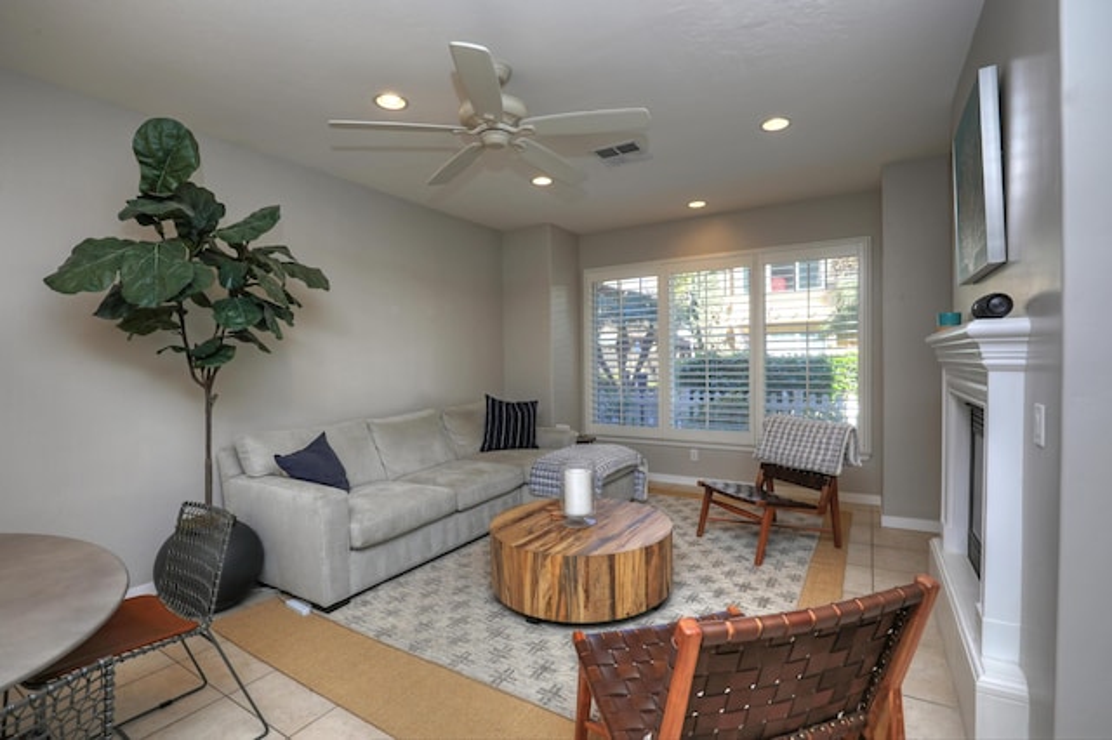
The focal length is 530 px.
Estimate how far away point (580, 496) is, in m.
2.852
